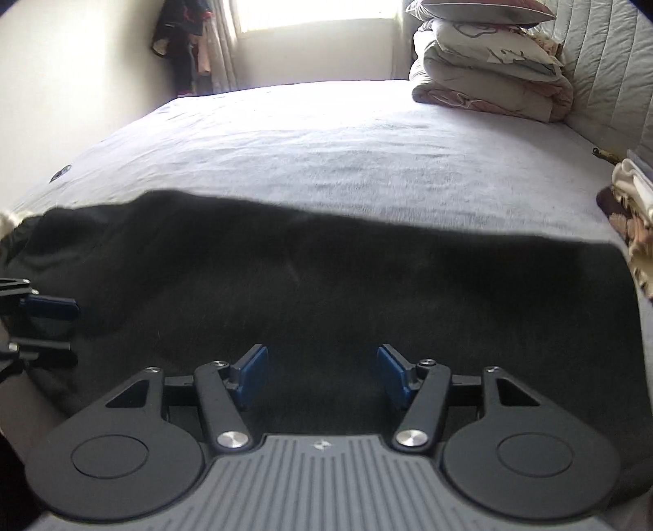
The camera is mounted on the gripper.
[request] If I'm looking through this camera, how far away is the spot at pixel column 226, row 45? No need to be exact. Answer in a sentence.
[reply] The range from the camera to the spot at pixel column 226, row 45 is 76 inches.
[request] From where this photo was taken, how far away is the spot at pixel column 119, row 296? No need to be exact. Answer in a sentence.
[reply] Measured from the camera, the spot at pixel column 119, row 296 is 9 inches away.
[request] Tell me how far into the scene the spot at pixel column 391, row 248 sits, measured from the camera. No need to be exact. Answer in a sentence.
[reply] The picture puts the spot at pixel column 391, row 248 at a depth of 9 inches.
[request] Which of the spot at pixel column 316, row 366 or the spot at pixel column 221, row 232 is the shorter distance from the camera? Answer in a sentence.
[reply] Between the spot at pixel column 221, row 232 and the spot at pixel column 316, row 366, the nearer to the camera turns out to be the spot at pixel column 316, row 366.
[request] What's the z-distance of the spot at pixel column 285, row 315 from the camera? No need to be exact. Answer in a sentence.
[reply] The z-distance from the camera to the spot at pixel column 285, row 315 is 8 inches.
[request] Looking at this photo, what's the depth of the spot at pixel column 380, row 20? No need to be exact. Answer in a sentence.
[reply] The distance from the camera to the spot at pixel column 380, row 20 is 69 inches.
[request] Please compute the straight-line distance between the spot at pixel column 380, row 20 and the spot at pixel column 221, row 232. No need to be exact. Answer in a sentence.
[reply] The distance of the spot at pixel column 380, row 20 from the spot at pixel column 221, row 232 is about 102 inches.
